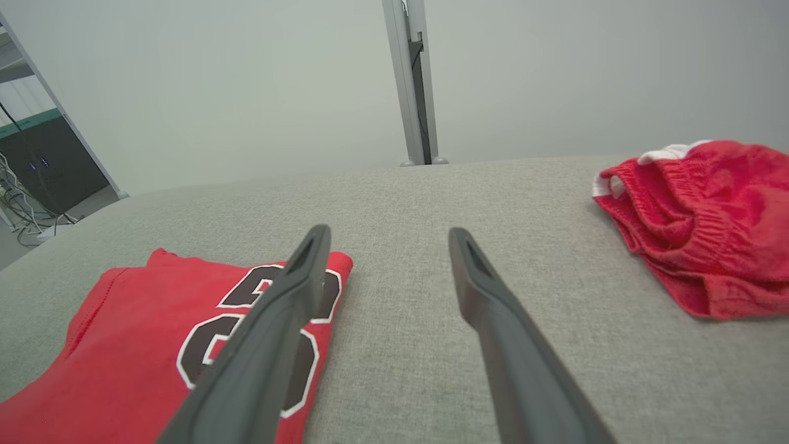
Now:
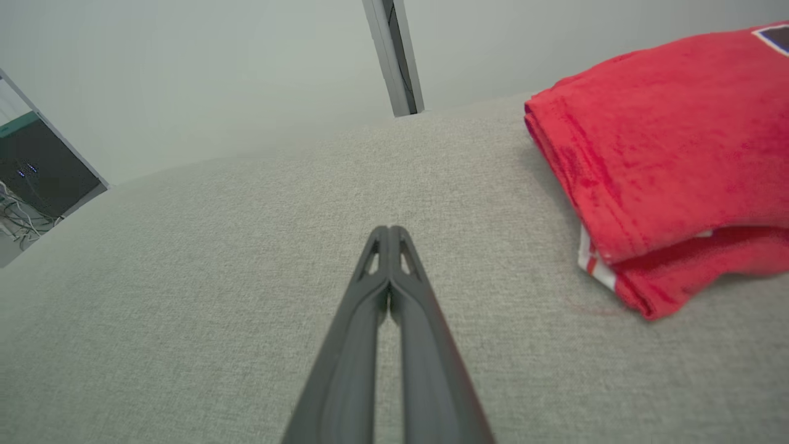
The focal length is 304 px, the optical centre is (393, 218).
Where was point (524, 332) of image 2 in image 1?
hidden
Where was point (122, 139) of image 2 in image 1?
[142, 149]
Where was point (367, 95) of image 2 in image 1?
[384, 137]
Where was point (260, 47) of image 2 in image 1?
[290, 82]
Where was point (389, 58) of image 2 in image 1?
[410, 107]
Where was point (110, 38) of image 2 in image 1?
[148, 56]
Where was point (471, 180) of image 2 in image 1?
[488, 244]
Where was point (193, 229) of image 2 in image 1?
[209, 258]
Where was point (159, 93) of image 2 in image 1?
[186, 112]
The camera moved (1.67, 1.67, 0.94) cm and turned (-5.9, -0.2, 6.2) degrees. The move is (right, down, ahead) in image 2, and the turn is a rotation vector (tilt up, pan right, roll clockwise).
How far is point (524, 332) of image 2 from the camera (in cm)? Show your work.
Same point in image 1: hidden, so can't triangulate
Depth ~ 13.8 cm
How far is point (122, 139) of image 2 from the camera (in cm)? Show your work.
Same point in image 1: (142, 149)
Lens distortion: too large to triangulate
Depth ~ 83.9 cm
